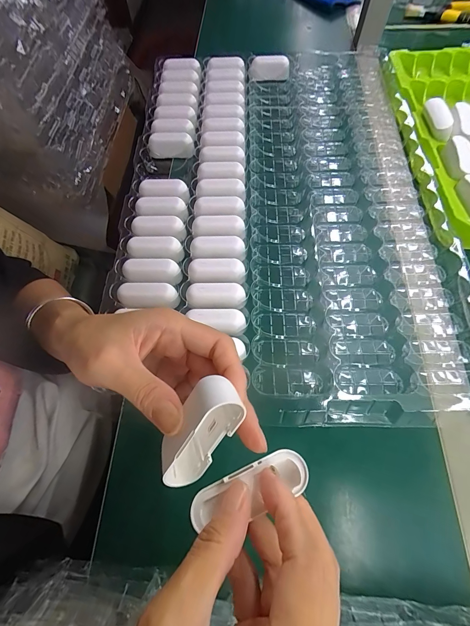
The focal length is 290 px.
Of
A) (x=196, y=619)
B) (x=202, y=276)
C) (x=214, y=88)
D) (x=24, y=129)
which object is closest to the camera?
(x=196, y=619)

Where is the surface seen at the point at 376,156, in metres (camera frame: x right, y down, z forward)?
(0.203, -0.224, 0.419)

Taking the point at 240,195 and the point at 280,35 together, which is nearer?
the point at 240,195

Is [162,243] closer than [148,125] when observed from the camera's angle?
Yes

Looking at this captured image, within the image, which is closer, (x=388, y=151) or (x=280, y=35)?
(x=388, y=151)

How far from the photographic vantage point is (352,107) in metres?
0.46

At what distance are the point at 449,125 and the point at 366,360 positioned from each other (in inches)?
13.92

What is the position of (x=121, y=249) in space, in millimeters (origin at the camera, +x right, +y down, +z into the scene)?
(-130, -73, 337)

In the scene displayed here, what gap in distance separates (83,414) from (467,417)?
0.41 meters

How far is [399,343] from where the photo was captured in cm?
30.6

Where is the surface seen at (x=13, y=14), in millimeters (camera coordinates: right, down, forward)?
(-415, -560, 547)

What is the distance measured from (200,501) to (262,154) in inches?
16.77

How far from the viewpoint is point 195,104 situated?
44.9 centimetres

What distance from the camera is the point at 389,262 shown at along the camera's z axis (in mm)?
344

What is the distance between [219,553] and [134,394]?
3.42 inches

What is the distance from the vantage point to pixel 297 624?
104mm

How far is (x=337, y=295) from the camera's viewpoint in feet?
1.09

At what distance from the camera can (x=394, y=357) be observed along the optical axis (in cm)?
30.0

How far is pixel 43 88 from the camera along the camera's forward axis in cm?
62.6

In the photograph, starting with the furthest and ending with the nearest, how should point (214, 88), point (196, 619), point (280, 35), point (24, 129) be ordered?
1. point (280, 35)
2. point (24, 129)
3. point (214, 88)
4. point (196, 619)

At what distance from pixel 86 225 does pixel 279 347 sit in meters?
0.93

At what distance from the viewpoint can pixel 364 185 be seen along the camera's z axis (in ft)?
1.30

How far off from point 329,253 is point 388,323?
105 millimetres
